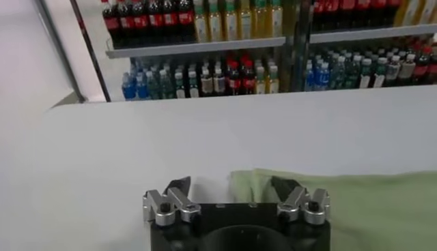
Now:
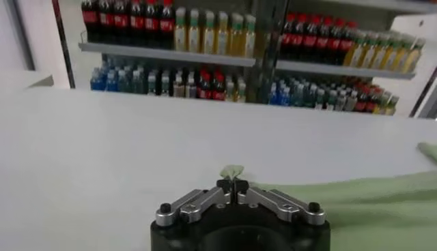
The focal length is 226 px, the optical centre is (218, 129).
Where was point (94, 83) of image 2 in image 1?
[125, 88]
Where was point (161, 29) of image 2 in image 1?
[181, 23]
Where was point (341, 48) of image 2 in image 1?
[390, 4]
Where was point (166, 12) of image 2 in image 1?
[184, 3]
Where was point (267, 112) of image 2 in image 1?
[303, 102]
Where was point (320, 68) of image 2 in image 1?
[364, 34]
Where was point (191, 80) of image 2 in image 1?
[218, 71]
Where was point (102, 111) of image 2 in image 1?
[118, 127]
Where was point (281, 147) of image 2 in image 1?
[326, 149]
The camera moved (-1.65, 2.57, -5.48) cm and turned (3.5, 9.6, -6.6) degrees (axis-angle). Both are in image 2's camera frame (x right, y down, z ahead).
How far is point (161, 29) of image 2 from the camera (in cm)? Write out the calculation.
Match in image 1: (181, 23)
Lens distortion: small
With the camera's turn undone = (181, 23) rotated by (-3.5, -9.6, 6.6) degrees = (154, 30)
Shift in x = 154 - 161 = -7 px, too small to triangulate
Depth ≈ 111.5 cm
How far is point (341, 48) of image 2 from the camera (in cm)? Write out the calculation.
Match in image 1: (390, 4)
Lens distortion: small
With the camera's turn undone = (390, 4) rotated by (-3.5, -9.6, 6.6) degrees = (343, 49)
Shift in x = 343 - 341 = 2 px, too small to triangulate
Depth ≈ 123.4 cm
